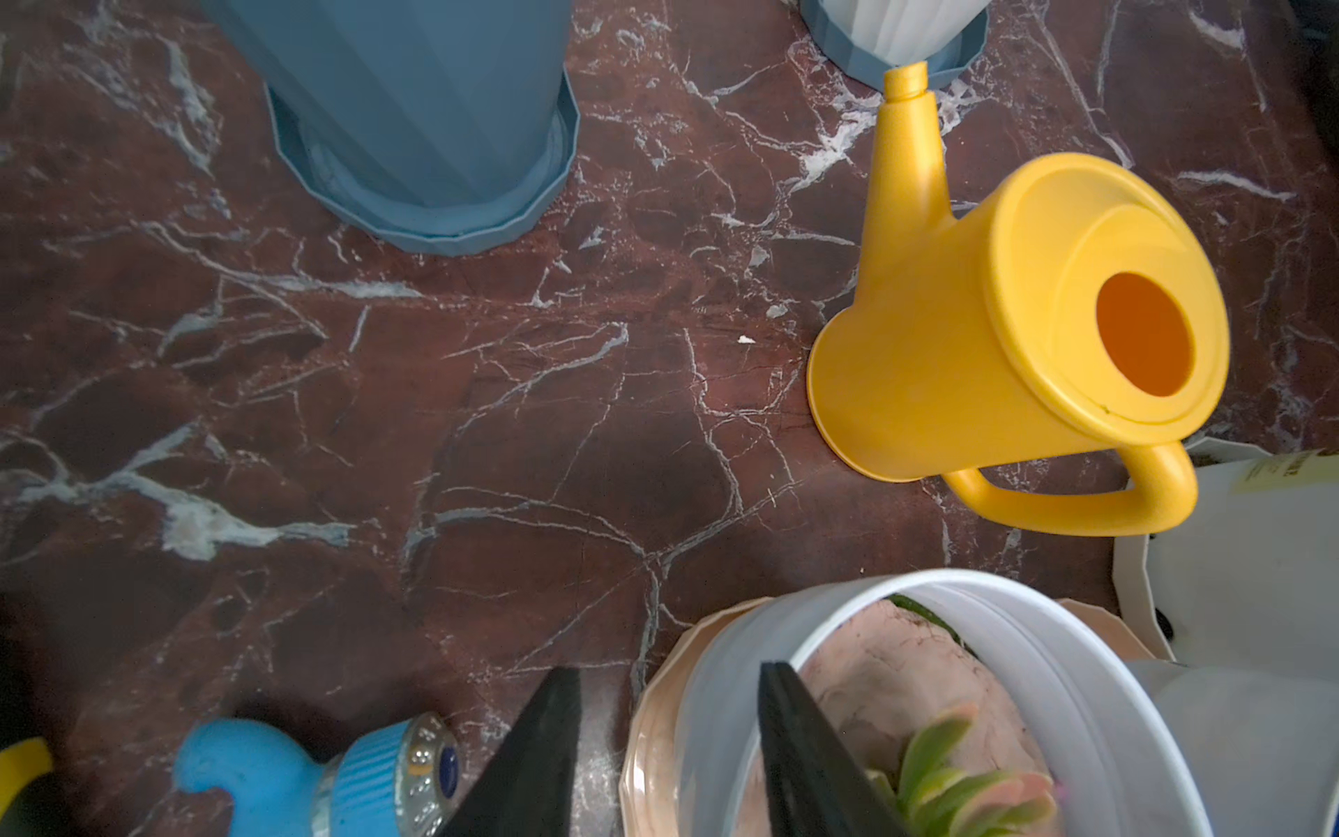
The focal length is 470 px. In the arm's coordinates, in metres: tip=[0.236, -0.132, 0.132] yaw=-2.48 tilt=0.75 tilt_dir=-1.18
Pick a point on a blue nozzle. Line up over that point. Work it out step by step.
Blue nozzle: at (311, 778)
Spot straight below the gripper: (603, 607)
Error right in the image ≈ -0.098 m
Error up in the image ≈ -0.045 m
Image right, in the arm's axes = (cos(yaw), sin(yaw)) = (cos(-2.48), sin(-2.48)) = (-0.789, -0.614)
Image up, in the arm's axes = (-sin(yaw), cos(yaw)) = (0.614, -0.789)
Move = error right × image right + error up × image up = -0.098 × (-0.789, -0.614) + (-0.045) × (0.614, -0.789) = (0.050, 0.096) m
New position = tip + move = (0.236, -0.132) + (0.050, 0.096) = (0.286, -0.036) m
Length of the move = √(0.050² + 0.096²) = 0.108 m
Lined up before moving (within 0.02 m)? 0.108 ≥ 0.02, so no
